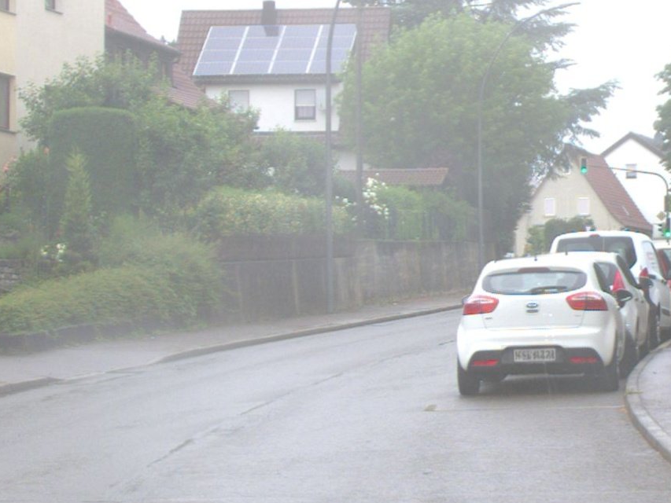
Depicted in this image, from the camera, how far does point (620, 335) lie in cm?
2841

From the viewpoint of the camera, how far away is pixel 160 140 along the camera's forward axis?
55.5 m

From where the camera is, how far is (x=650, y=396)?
25769mm

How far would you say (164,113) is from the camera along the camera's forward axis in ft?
201

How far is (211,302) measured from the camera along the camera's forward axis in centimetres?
5109

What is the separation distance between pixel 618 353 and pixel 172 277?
22.0 meters

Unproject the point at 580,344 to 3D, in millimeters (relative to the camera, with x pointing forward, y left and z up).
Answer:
(28400, -2596, -974)

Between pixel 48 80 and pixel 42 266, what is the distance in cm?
1461

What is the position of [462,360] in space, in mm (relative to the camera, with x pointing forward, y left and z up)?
(28613, -1342, -1154)

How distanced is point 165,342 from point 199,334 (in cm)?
326

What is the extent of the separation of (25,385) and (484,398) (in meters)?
7.01

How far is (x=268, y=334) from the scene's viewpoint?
46.5m

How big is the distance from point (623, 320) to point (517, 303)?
3.72ft

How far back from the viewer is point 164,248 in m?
51.3

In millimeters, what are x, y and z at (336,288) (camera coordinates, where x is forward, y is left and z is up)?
(64445, -17, -881)

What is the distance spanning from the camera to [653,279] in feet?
110

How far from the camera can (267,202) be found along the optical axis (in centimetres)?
5803
